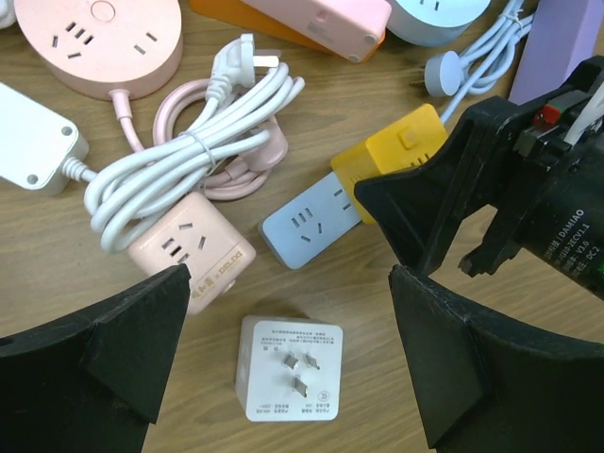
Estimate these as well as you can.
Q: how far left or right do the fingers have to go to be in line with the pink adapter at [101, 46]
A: Left by 12.7 centimetres.
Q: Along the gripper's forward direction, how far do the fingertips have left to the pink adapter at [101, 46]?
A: 16.4 centimetres.
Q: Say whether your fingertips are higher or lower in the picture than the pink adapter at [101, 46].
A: Lower.
